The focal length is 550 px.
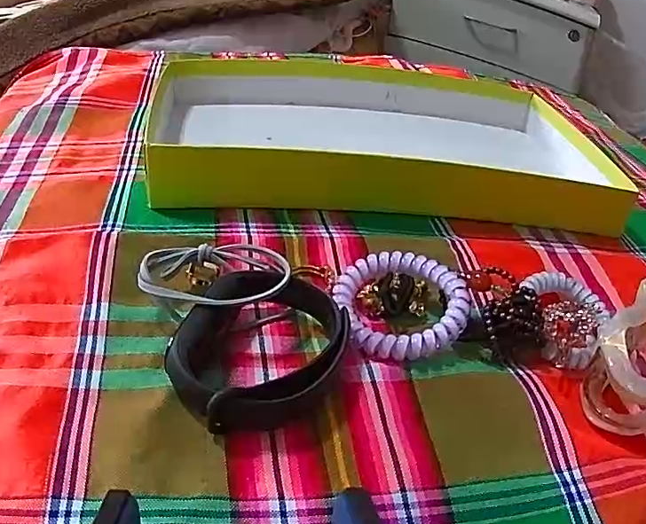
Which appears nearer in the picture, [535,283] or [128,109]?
[535,283]

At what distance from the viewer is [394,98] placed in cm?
39.7

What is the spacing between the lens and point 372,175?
263 mm

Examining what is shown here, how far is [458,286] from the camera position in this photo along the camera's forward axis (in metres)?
0.209

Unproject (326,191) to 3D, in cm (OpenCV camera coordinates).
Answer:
(0.2, -3.5, 26.6)

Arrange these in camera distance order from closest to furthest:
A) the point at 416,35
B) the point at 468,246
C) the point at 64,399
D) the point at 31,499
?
the point at 31,499 < the point at 64,399 < the point at 468,246 < the point at 416,35

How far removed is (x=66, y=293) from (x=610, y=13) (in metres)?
1.494

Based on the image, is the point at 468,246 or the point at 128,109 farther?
the point at 128,109

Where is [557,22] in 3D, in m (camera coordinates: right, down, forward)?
(0.447, -0.459, 0.888)

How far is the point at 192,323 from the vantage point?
0.575 ft

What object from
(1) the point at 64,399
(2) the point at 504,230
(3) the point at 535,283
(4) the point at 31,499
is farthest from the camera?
(2) the point at 504,230

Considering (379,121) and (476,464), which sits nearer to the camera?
(476,464)

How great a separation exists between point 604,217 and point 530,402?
16.6 centimetres

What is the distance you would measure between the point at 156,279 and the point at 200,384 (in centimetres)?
5.7

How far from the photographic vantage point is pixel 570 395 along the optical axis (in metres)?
0.195

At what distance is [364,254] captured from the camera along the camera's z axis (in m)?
0.246

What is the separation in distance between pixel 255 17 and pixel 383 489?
708 millimetres

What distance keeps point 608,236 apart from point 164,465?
0.291 meters

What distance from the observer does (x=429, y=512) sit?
149mm

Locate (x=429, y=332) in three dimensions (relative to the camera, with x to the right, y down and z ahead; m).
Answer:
(0.039, 0.024, 0.194)

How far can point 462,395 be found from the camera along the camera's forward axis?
18.8 cm

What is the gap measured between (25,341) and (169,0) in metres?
0.630

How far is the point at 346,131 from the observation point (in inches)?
13.94
